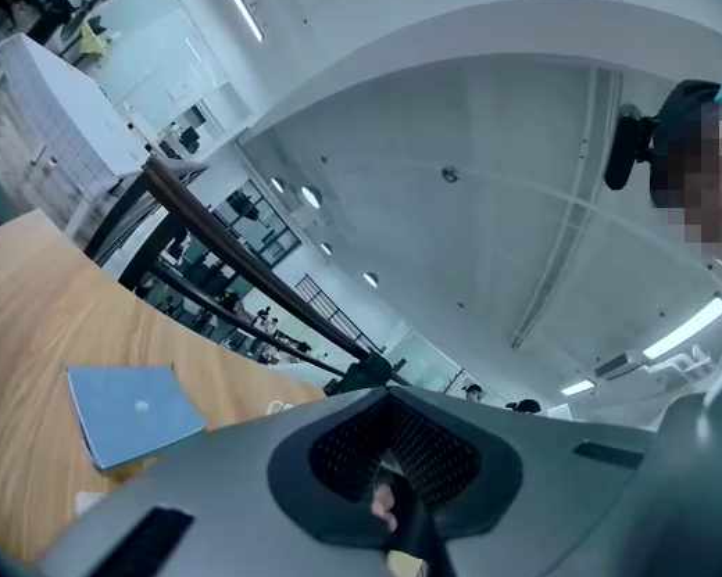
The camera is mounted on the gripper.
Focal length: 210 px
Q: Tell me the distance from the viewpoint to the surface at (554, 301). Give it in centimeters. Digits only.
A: 251.5
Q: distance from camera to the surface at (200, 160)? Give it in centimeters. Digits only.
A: 313.7
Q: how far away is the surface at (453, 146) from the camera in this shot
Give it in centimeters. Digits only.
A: 209.7
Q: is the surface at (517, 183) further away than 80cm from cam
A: yes
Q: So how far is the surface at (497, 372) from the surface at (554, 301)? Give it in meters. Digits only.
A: 2.716
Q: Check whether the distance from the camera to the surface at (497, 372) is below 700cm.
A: yes
